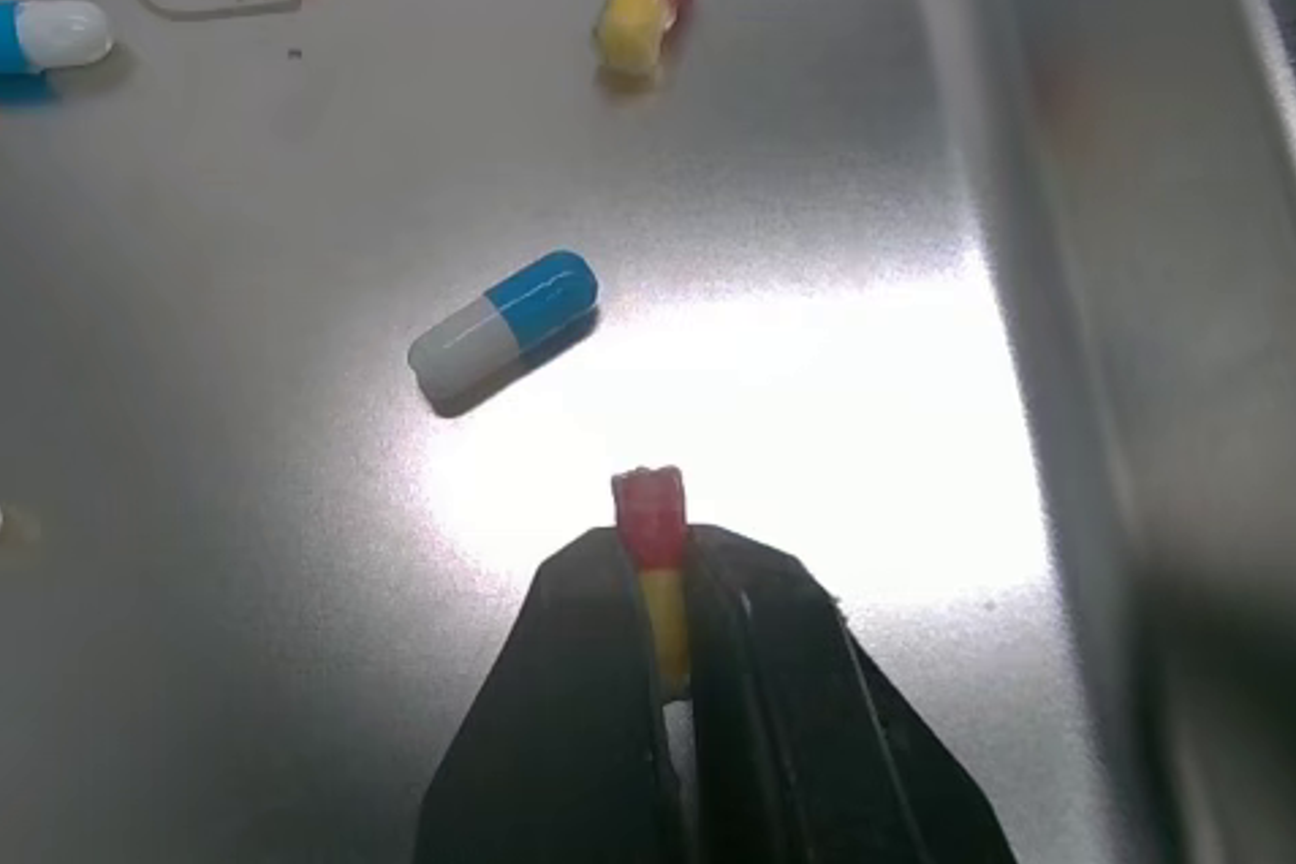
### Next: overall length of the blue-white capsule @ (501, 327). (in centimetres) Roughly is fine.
2 cm

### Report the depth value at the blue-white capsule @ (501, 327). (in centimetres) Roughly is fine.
11 cm

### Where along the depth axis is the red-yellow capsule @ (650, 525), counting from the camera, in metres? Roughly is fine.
0.10 m

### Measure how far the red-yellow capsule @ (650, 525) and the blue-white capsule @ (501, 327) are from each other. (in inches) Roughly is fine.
1 in

